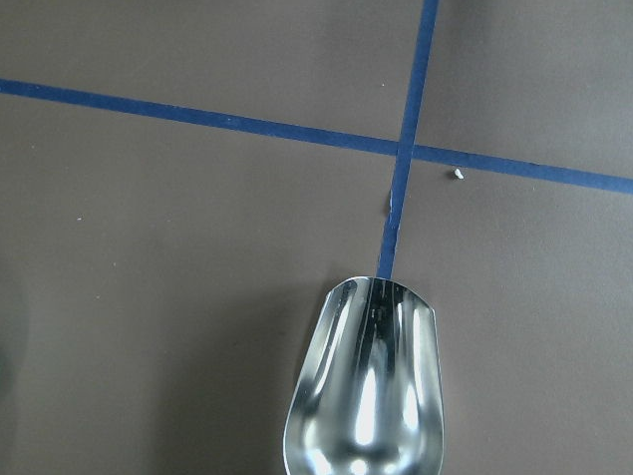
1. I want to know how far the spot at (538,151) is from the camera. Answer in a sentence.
Along the camera's viewing axis, the spot at (538,151) is 31.1 centimeters out.
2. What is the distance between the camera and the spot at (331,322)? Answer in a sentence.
The range from the camera to the spot at (331,322) is 29.8 centimeters.
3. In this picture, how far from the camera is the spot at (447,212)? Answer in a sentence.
The distance from the camera to the spot at (447,212) comes out to 31.3 centimeters.
